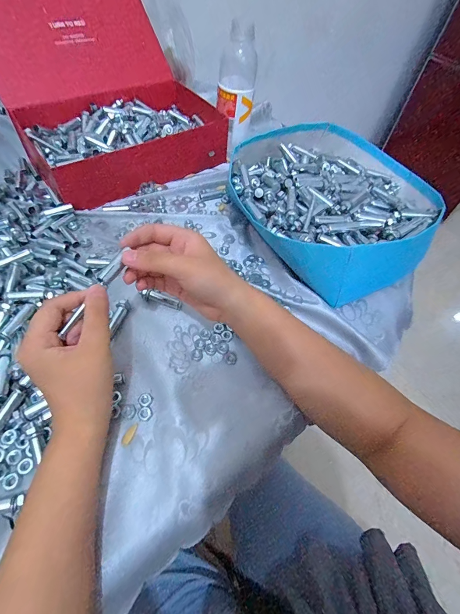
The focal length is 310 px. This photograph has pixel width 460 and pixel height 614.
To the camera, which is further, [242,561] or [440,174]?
[440,174]

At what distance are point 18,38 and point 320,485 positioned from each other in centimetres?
102.3

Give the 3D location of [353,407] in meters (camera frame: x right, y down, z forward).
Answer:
(0.117, 0.095, 0.290)

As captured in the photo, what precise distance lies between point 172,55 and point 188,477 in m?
0.792

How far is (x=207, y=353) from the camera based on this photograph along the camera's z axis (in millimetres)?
355

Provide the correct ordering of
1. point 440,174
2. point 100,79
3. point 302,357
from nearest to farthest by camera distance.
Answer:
point 302,357 → point 100,79 → point 440,174

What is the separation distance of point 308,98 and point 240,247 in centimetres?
122.0

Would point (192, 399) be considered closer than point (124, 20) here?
Yes

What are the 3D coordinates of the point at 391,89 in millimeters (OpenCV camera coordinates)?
(638, -856, 1206)

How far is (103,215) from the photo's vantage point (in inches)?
18.13

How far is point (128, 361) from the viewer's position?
337 mm

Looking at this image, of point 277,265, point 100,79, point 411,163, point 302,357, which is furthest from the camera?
point 411,163

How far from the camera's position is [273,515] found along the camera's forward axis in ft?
1.479

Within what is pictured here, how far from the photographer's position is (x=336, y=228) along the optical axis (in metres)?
0.385

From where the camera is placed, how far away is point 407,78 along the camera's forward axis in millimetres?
1165

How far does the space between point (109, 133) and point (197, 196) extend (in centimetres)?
16.3

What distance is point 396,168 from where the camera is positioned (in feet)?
1.607

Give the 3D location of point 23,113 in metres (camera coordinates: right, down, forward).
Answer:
(-0.327, -0.306, 0.485)

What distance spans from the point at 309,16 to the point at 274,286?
1191 mm

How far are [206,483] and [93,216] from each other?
391 millimetres

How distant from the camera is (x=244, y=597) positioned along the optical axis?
15.58 inches

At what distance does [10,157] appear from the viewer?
509 mm

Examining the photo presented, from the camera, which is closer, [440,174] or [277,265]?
[277,265]
